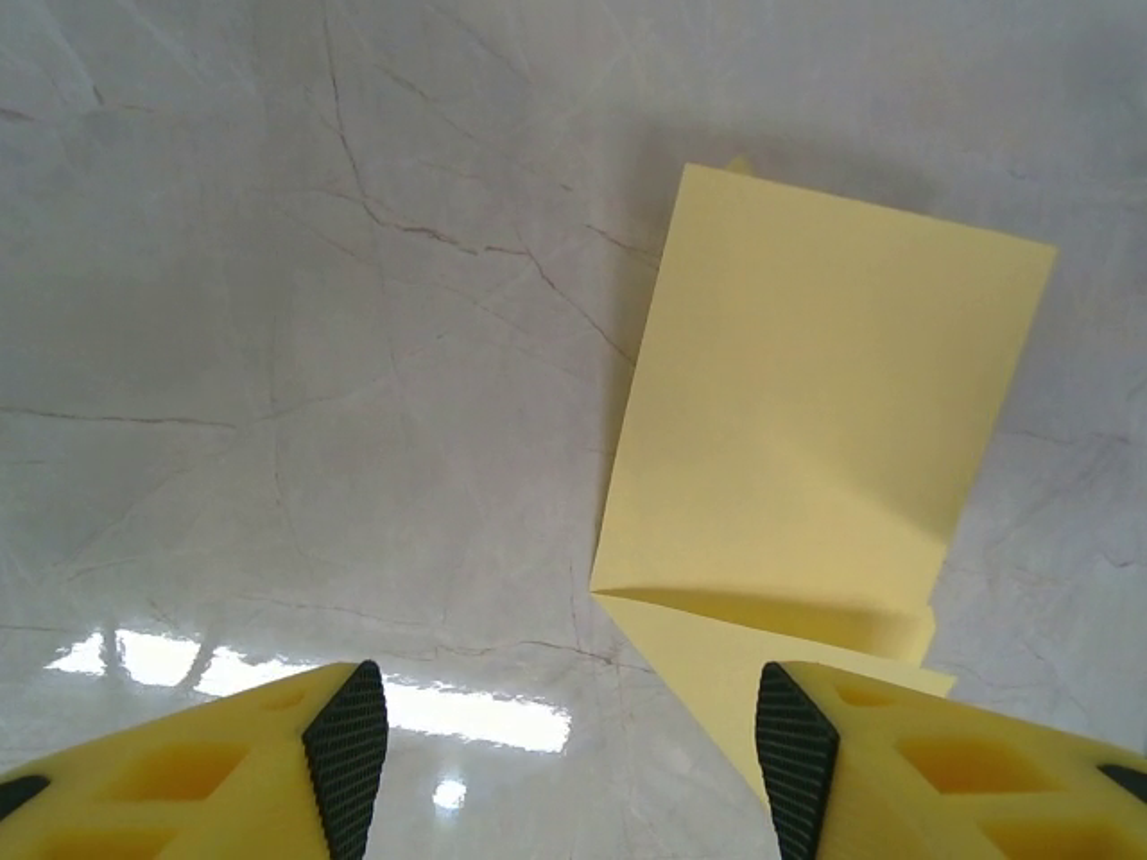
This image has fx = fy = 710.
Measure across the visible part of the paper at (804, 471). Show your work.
Physical size: about 15.6 cm
Opposite edges: (734, 761), (870, 206)
Size in pixels = sqrt((870 - 734)^2 + (761 - 206)^2) = 571 px
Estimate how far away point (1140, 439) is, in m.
0.281
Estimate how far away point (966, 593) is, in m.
0.245
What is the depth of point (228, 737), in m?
0.070
